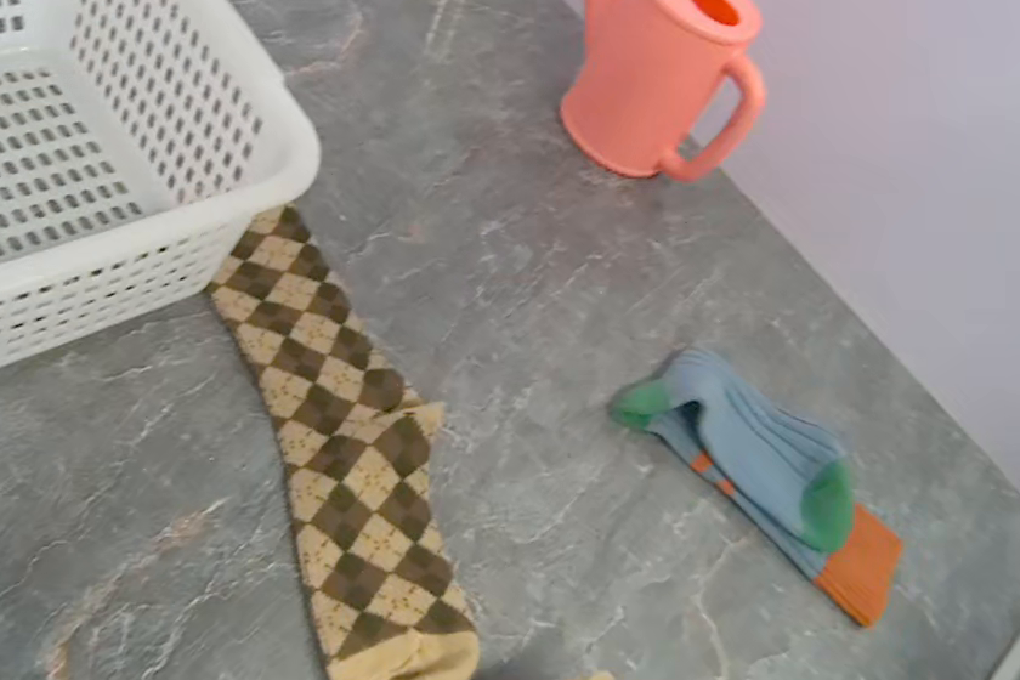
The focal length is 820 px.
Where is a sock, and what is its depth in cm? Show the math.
Pixel: (355, 424)
Edge pixels: (287, 477), (436, 432)
Apparent size = √((436 - 287)² + (477 - 432)²) = 156 px
Real size ≈ 7.7 cm
Depth = focal length · real size / apparent size = 820 · 7.7 / 156 = 40.5 cm
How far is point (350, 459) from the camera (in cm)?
40.6
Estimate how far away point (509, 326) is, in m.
0.51
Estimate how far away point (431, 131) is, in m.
0.58
